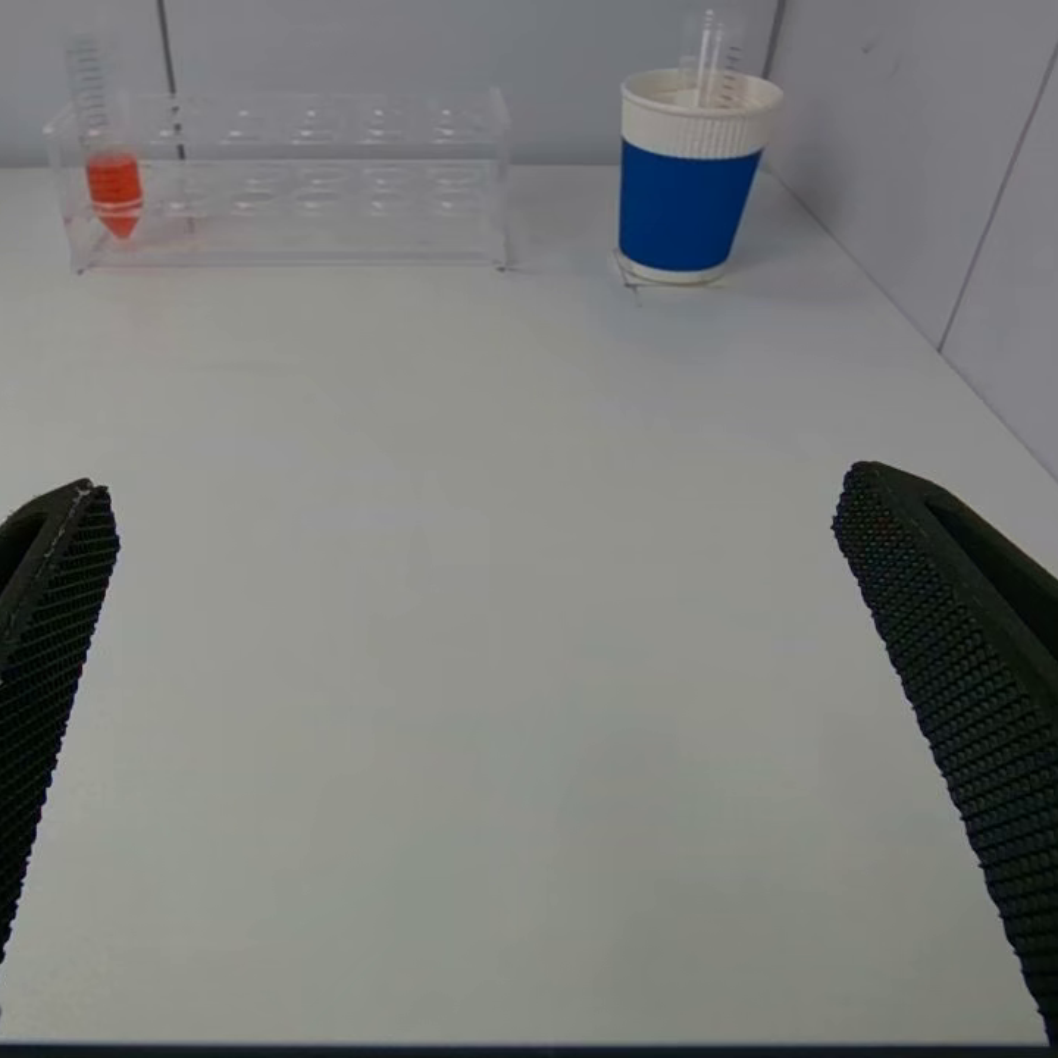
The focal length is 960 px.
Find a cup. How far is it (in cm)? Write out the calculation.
Pixel: (692, 144)
Endpoints: (697, 282), (702, 107)
Apparent span = √((702 - 697)² + (282 - 107)²) = 175 px
Actual span ≈ 8.7 cm
Depth = focal length · actual span / apparent span = 960 · 8.7 / 175 = 47.7 cm
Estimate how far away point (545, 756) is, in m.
0.27
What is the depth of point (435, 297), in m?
0.49
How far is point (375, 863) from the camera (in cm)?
24.0
